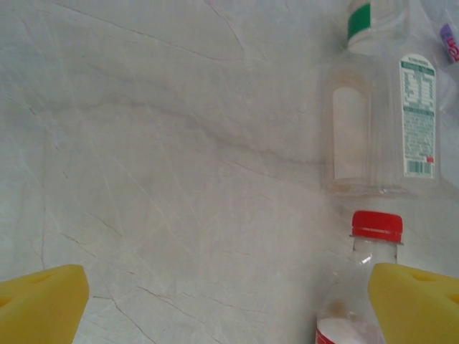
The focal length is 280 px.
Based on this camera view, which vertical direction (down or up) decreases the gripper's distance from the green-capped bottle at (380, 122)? Up
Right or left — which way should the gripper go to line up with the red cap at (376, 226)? Right
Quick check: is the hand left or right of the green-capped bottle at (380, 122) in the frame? Left
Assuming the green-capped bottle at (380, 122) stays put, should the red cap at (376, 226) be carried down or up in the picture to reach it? Up
